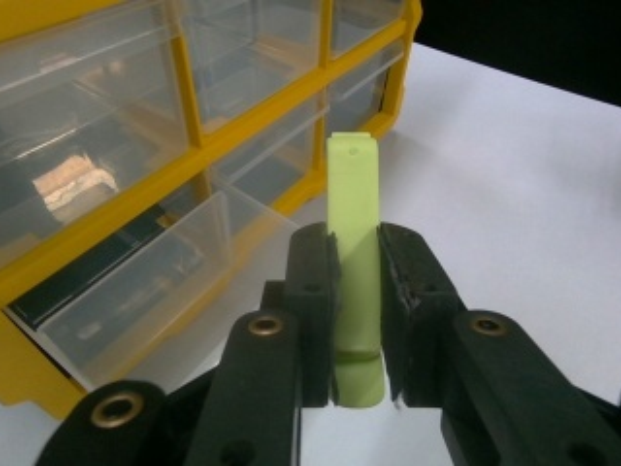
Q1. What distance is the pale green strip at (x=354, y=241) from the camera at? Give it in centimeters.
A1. 8.9 centimetres.

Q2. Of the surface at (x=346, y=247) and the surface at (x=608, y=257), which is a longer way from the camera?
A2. The surface at (x=608, y=257).

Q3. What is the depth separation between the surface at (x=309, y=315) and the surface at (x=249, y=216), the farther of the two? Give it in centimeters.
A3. 16.4 centimetres.

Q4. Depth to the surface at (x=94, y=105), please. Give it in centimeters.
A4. 17.1 centimetres.

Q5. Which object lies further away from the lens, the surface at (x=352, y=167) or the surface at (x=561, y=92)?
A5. The surface at (x=561, y=92).

